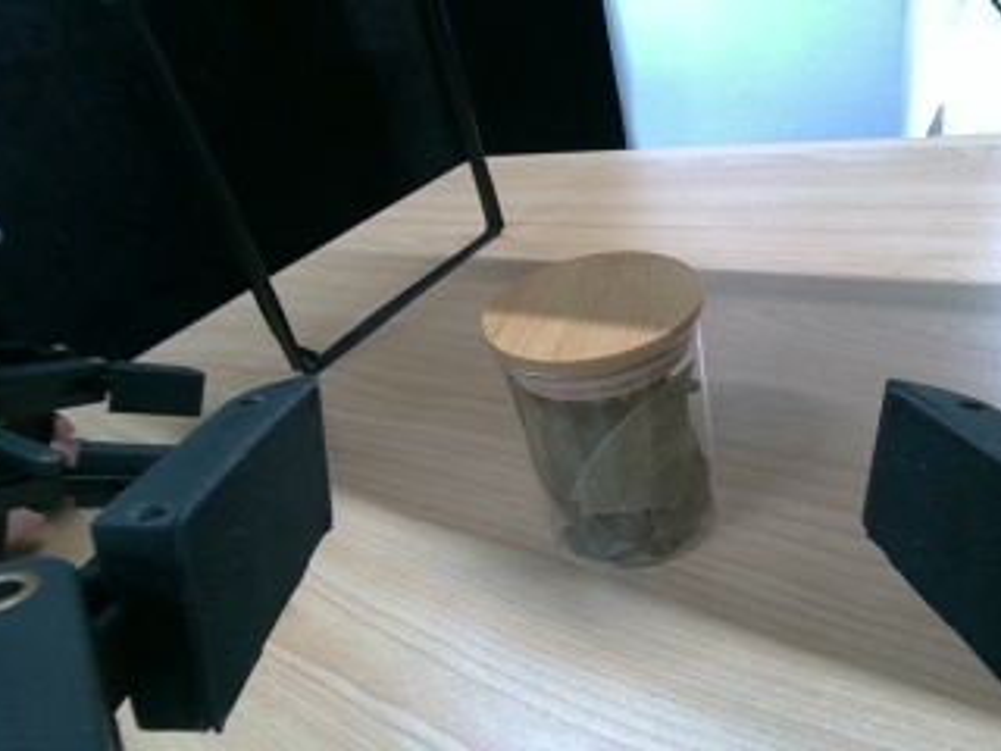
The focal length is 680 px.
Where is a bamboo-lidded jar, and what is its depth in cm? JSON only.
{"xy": [589, 326], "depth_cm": 19.3}
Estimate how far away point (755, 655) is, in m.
0.191
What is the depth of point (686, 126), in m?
1.846
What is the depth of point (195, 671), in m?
0.067
